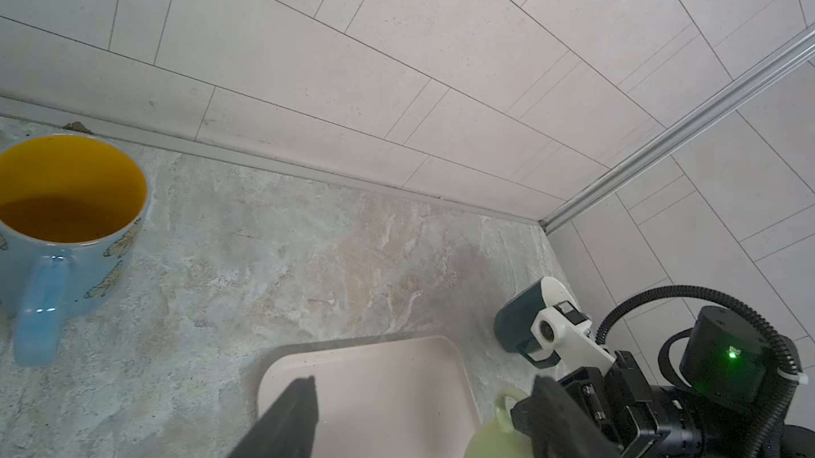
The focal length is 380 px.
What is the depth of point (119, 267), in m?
0.29
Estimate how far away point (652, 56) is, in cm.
61.7
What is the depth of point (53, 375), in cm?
27.8
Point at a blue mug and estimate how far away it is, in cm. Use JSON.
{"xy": [64, 192], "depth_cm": 29.0}
